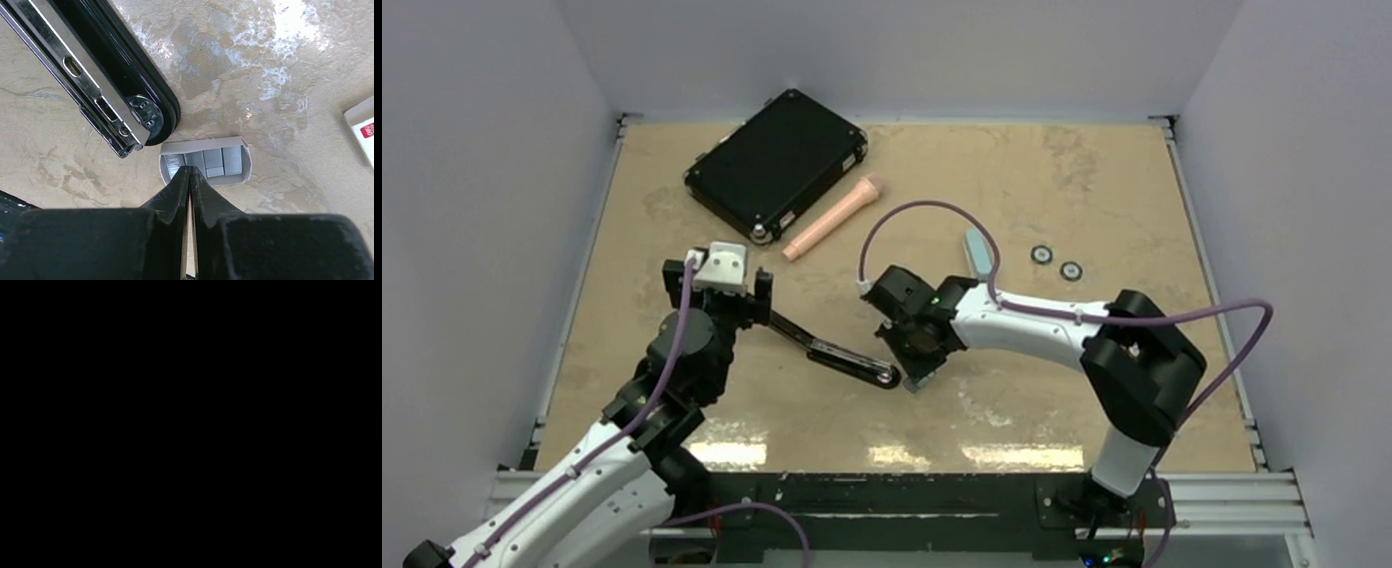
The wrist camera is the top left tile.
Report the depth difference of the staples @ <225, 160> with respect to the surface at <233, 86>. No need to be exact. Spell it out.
Two centimetres

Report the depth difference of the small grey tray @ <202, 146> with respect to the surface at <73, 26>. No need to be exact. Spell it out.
Four centimetres

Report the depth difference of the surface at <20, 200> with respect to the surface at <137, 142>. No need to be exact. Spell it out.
Nine centimetres

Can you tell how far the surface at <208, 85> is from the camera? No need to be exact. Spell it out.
Fourteen centimetres

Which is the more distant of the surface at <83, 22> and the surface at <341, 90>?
The surface at <341, 90>

